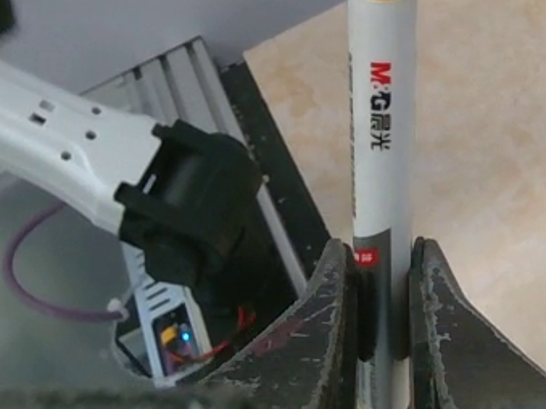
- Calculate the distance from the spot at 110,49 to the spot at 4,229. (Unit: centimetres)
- 20.3 cm
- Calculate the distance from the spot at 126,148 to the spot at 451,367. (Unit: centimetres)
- 37.6 cm
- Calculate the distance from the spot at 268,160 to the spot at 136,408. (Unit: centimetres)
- 59.3 cm
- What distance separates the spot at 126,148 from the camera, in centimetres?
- 43.8 cm
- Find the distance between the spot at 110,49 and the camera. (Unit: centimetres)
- 74.4 cm
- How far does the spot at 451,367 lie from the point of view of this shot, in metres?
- 0.081 m
